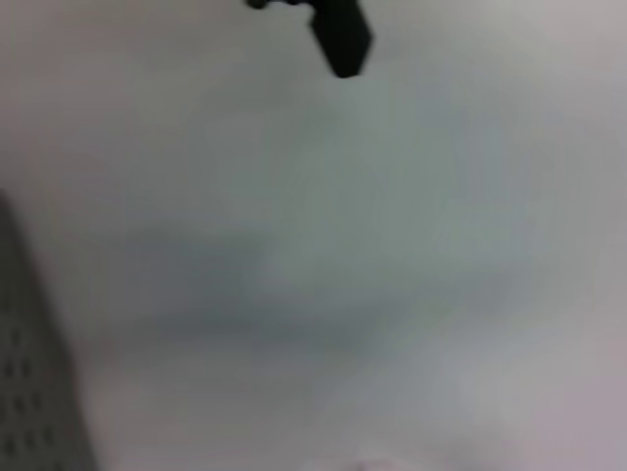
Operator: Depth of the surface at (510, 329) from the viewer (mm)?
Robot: Approx. 206 mm.
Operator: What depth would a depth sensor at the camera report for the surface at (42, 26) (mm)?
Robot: Approx. 236 mm.
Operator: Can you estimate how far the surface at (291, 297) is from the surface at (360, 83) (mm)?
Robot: Approx. 84 mm.
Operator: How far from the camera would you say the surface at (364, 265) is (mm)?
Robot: Approx. 212 mm.
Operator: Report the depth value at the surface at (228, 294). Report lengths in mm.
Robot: Approx. 212 mm.
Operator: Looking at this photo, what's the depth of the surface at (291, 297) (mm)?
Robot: Approx. 211 mm.
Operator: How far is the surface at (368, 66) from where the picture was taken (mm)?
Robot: Approx. 226 mm.
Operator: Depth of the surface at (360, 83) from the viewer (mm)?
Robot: Approx. 225 mm.
